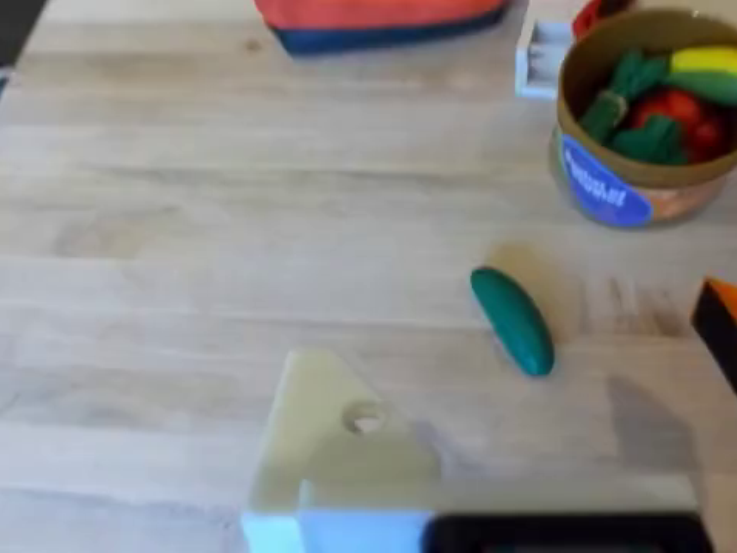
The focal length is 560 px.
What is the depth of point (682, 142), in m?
0.39
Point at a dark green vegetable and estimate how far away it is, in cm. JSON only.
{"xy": [511, 319], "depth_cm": 38.4}
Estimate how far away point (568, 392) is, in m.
0.39
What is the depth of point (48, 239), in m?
0.49
